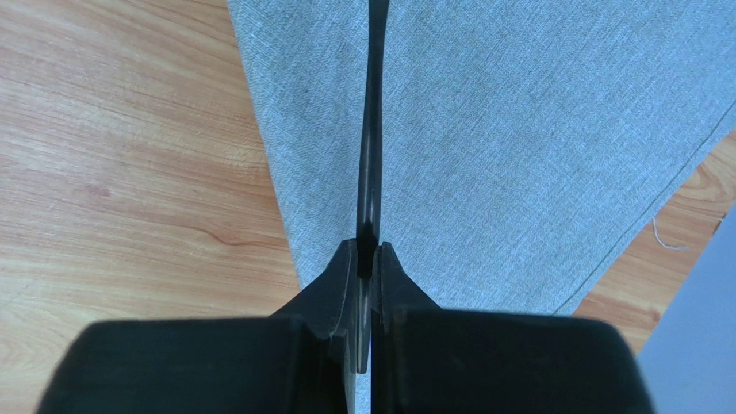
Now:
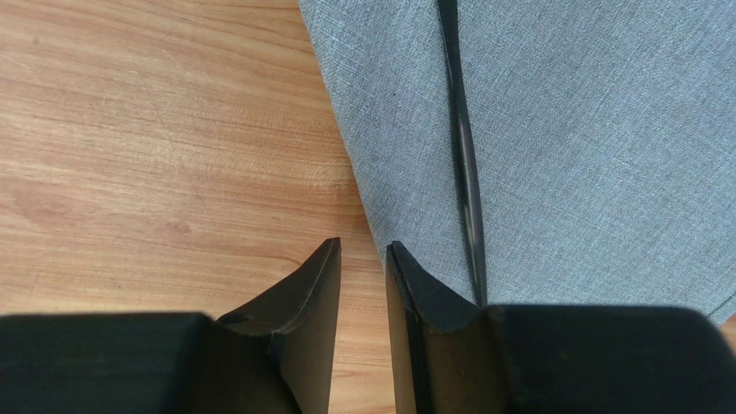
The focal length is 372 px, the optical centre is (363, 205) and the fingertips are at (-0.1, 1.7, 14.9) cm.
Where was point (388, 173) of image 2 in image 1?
[292, 158]
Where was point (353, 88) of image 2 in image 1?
[265, 80]
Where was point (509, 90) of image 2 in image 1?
[403, 102]
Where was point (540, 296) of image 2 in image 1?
[423, 284]
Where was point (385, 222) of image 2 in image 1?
[288, 202]
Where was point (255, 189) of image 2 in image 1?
[178, 162]
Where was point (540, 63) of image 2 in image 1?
[429, 84]
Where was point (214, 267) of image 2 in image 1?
[130, 232]
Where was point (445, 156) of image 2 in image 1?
[351, 152]
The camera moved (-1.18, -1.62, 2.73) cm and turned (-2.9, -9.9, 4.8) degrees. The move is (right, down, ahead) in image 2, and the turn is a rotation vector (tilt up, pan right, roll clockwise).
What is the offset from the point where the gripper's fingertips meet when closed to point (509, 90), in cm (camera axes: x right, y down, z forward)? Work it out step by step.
In image 1: (403, 102)
Lens distortion: small
With the camera's turn undone = (403, 102) rotated by (2.9, 9.9, -4.8) degrees = (461, 72)
Shift in x = 461 - 509 = -48 px
Pixels from centre = 461 - 363 = 98 px
Depth = (focal length * move right - pixels from centre * move ahead) / shift = (372 * (-1.18) - 98 * 2.73) / (-48) = (-438.96 - 267.54) / (-48) = -706.5 / (-48) = 14.7 cm
Right of the camera = (x - centre x) * depth / focal length = (509 - 363) * 14.7 / 372 = 5.8 cm
Down from the camera = (y - centre y) * depth / focal length = (90 - 205) * 14.7 / 372 = -4.5 cm
Offset = (right, down, depth) - fingertips = (5.8, -4.5, 14.7) - (-0.1, 1.7, 14.9) = (5.9, -6.2, -0.2) cm
Would the fingertips close on that exact spot? no
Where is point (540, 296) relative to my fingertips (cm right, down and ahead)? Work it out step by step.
In image 1: (423, 284)
Lens distortion: small
With the camera's turn undone = (423, 284) rotated by (2.9, 9.9, -4.8) degrees = (497, 259)
Shift in x = 497 - 540 = -43 px
Pixels from centre = 497 - 363 = 134 px
Depth = (focal length * move right - pixels from centre * move ahead) / shift = (372 * (-1.18) - 134 * 2.73) / (-43) = (-438.96 - 365.82) / (-43) = -804.78 / (-43) = 18.7 cm
Right of the camera = (x - centre x) * depth / focal length = (540 - 363) * 18.7 / 372 = 8.9 cm
Down from the camera = (y - centre y) * depth / focal length = (296 - 205) * 18.7 / 372 = 4.6 cm
Offset = (right, down, depth) - fingertips = (8.9, 4.6, 18.7) - (-0.1, 1.7, 14.9) = (9.0, 2.9, 3.8) cm
Would the fingertips close on that exact spot? no
